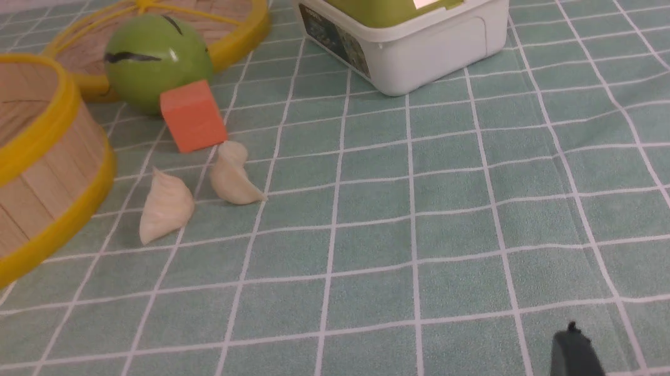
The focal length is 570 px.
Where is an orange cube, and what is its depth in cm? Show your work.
Pixel: (193, 116)
Opposite edges: (180, 87), (205, 148)
Span in pixels = sqrt((205 - 180)**2 + (148 - 87)**2) = 66 px
Actual span ~ 4.6 cm
Distance from the camera = focal length * actual span / span in pixels = 570 * 4.6 / 66 = 39.7 cm
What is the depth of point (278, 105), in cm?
45.4
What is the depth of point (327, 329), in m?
0.280
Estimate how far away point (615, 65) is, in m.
0.427
